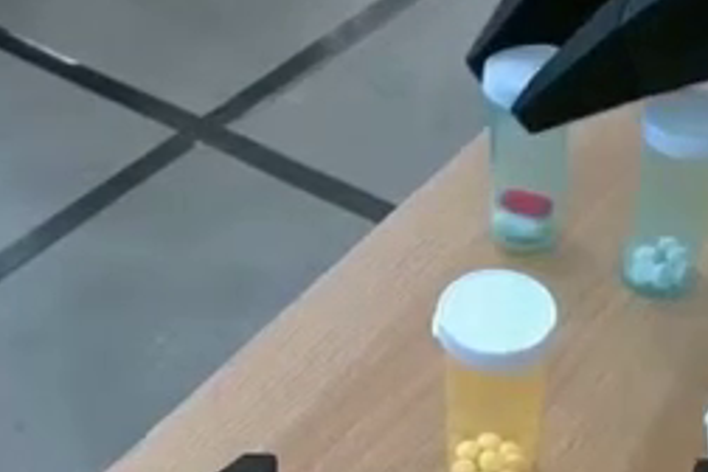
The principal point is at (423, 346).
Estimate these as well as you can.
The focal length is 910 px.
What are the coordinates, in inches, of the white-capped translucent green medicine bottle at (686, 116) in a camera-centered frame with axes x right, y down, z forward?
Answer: (2.9, -2.5, 10.0)
